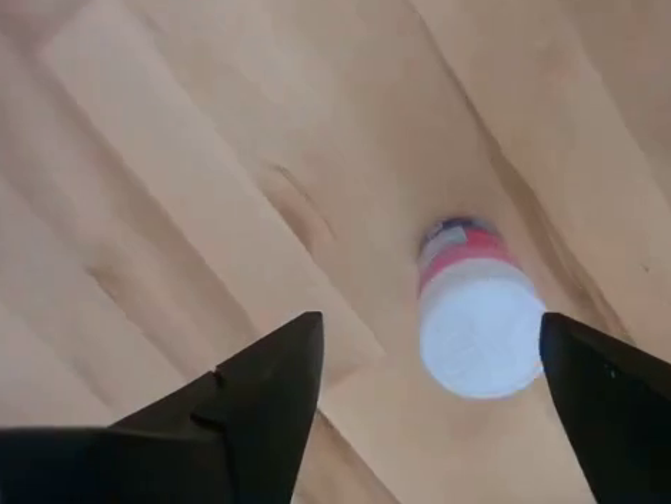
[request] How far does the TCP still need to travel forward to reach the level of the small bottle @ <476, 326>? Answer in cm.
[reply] It's 1.8 centimeters.
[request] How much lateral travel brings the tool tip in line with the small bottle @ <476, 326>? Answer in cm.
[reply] It comes to 1.2 centimeters right.
